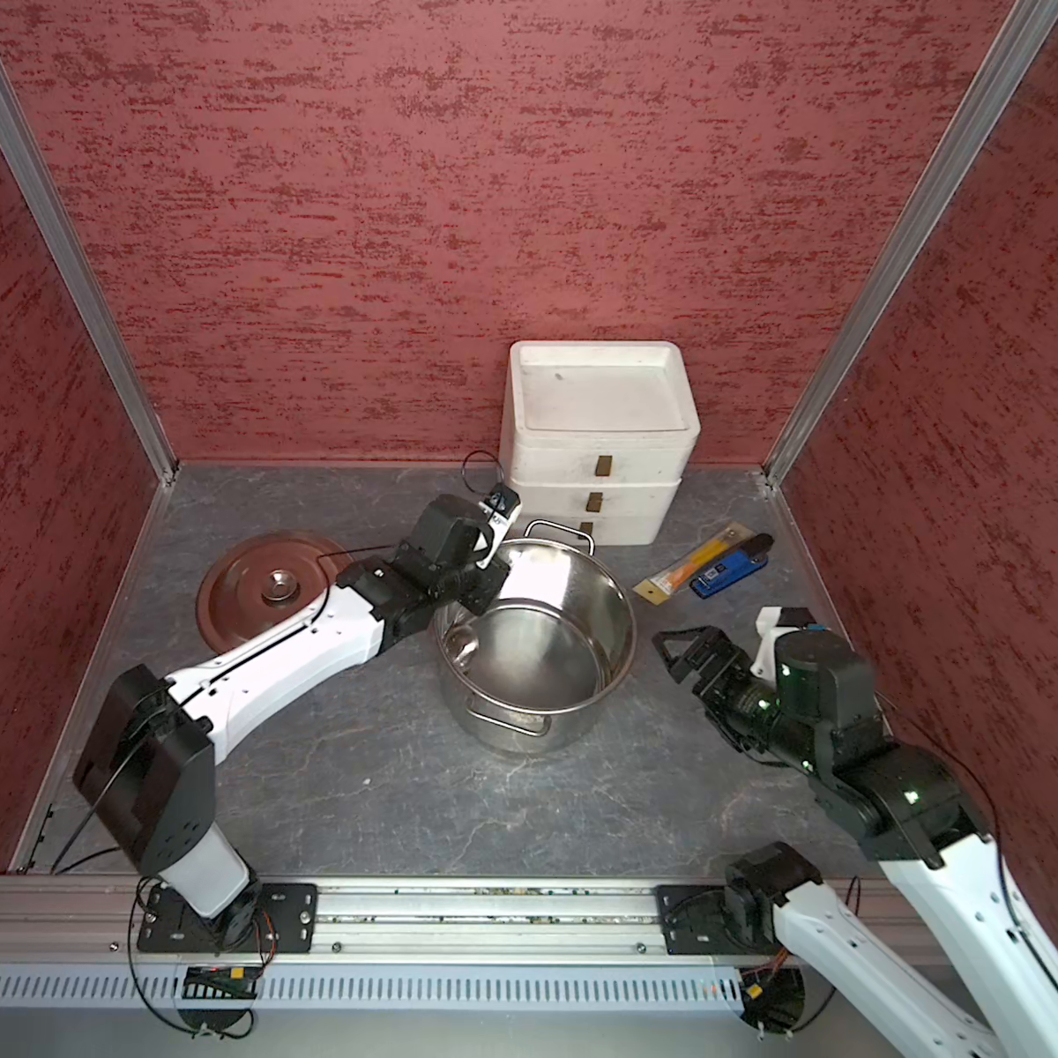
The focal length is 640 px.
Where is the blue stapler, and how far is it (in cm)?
(752, 554), 108.5 cm
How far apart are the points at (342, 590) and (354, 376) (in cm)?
62.2
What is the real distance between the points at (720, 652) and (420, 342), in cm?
67.8
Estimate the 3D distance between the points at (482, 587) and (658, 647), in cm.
20.2
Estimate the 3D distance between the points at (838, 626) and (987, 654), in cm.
29.0
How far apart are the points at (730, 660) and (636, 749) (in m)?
0.33
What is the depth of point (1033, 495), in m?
0.73
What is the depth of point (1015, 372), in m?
0.76
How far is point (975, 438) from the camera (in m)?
0.81
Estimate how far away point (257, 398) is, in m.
1.15
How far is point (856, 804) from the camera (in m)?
0.47
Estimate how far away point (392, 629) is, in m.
0.59
